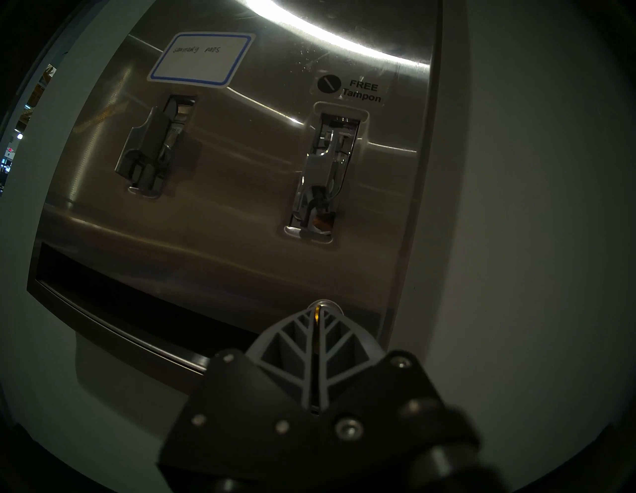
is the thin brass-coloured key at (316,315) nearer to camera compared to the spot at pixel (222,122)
Yes
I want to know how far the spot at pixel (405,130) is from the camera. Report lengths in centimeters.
15.0 centimeters
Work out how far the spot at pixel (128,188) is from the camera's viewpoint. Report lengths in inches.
6.4 inches
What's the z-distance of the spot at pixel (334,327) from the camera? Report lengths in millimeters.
101 millimeters
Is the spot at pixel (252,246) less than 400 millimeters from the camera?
Yes
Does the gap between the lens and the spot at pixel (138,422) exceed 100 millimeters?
Yes
